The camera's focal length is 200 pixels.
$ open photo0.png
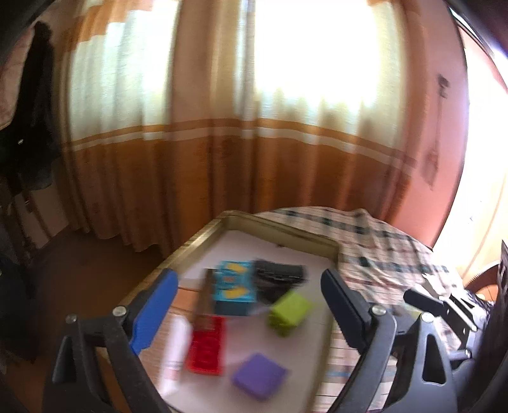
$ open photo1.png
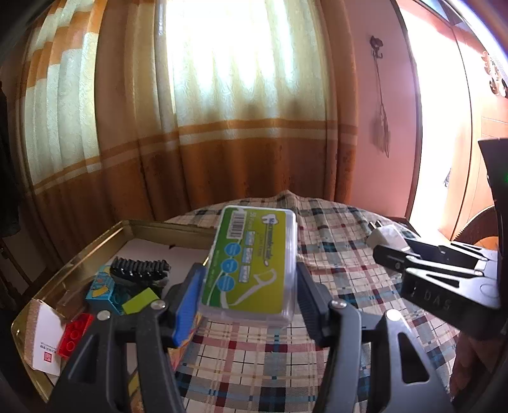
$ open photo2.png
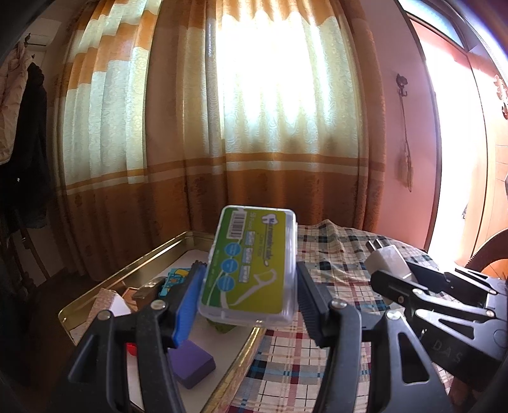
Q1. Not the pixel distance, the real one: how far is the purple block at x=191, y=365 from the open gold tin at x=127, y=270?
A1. approx 6.6 inches

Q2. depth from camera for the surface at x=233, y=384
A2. That's 4.3 inches.

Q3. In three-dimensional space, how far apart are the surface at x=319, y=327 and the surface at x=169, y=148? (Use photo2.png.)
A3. ~29.8 inches

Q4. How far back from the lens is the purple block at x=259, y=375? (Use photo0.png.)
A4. Depth: 5.1 inches.

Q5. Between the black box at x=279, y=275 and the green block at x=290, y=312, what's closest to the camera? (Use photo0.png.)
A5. That's the green block.

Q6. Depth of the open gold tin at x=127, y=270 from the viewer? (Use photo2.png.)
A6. 9.0 inches.

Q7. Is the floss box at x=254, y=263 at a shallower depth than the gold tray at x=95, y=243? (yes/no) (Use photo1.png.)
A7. Yes

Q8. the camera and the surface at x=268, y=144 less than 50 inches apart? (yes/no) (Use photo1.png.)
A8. Yes

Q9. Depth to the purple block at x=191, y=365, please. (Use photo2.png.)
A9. Around 4.9 inches.

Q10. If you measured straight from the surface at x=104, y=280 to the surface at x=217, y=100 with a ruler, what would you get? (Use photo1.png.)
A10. About 23.9 inches.

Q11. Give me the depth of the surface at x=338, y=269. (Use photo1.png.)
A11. That's 9.3 inches.

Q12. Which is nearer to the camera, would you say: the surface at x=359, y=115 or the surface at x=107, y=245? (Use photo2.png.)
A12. The surface at x=359, y=115 is closest.

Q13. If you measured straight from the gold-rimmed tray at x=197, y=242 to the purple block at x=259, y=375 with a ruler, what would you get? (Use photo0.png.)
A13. Approximately 7.4 inches.

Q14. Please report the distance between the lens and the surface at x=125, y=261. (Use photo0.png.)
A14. Estimated at 39.8 inches.

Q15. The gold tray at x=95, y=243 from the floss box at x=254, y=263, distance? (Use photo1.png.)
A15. roughly 10.6 inches

